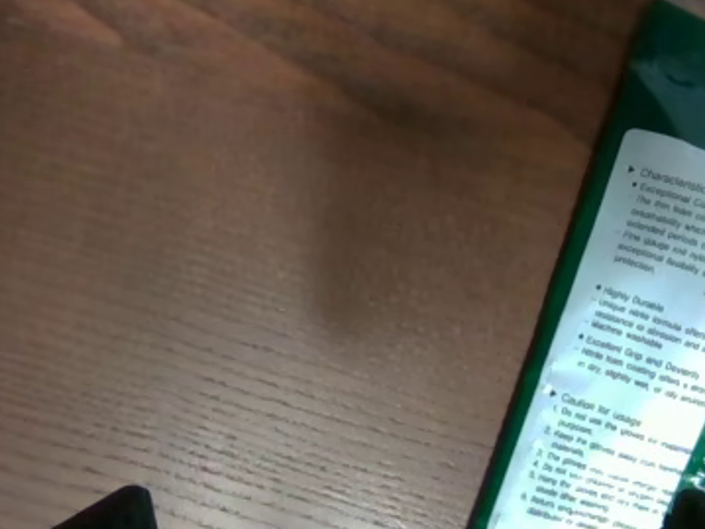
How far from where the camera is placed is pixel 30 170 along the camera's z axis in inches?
7.86

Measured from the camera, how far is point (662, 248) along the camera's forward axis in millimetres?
173

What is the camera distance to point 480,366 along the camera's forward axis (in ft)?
0.633

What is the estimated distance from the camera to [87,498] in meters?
0.201

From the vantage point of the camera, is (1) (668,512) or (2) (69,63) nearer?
(1) (668,512)

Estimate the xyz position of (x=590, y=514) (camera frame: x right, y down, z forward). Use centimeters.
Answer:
(7.1, 7.4, 18.0)

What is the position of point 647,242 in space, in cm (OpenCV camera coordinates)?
(8.3, -0.6, 17.4)

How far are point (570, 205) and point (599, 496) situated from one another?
0.087 metres

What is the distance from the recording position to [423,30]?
0.628 ft

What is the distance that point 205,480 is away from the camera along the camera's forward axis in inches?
7.83

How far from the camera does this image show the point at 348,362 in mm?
195

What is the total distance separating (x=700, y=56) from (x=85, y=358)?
0.202 metres

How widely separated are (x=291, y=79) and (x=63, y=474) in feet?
0.458

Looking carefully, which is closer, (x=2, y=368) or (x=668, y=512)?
(x=668, y=512)

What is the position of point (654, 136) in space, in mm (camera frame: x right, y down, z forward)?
(85, -36, 174)

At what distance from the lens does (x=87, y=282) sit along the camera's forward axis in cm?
19.9

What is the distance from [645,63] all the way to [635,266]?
0.058 m

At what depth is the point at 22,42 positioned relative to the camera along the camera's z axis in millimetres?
199

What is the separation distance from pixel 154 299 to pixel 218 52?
0.076m

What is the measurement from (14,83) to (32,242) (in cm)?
4.7
